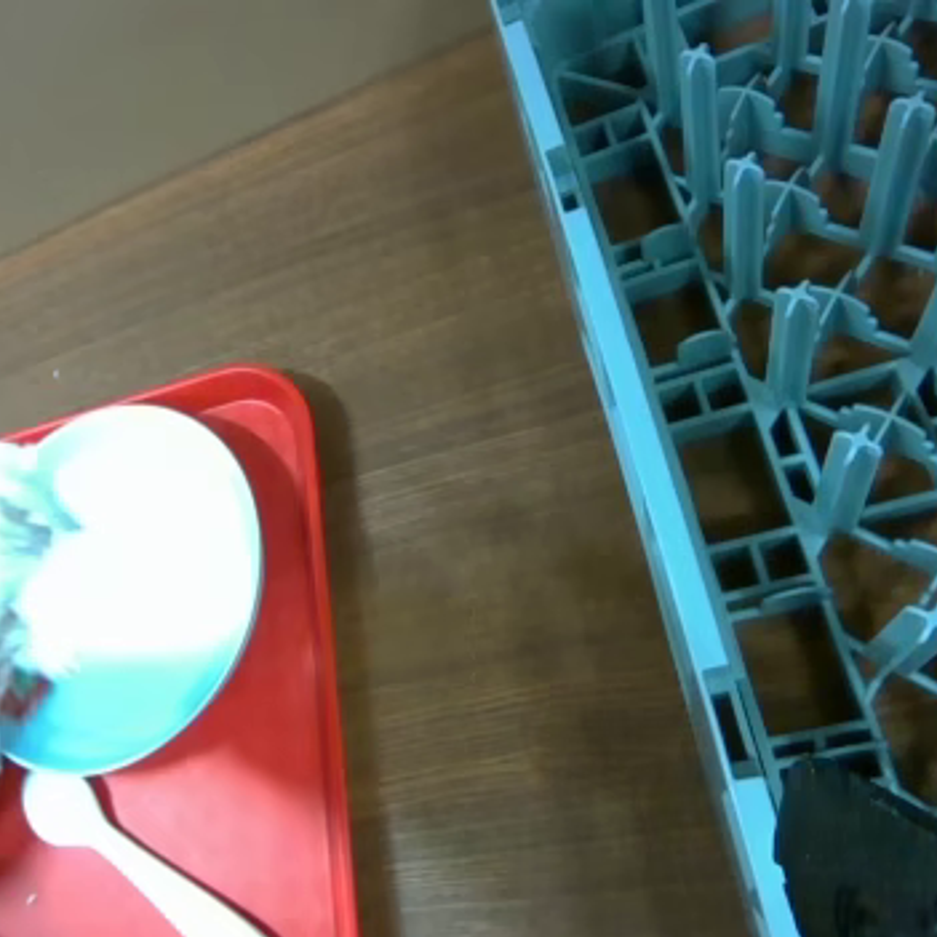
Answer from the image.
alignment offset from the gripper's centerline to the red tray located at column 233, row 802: Left 6.2 centimeters / down 21.7 centimeters
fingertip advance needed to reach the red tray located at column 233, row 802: 21.6 centimeters
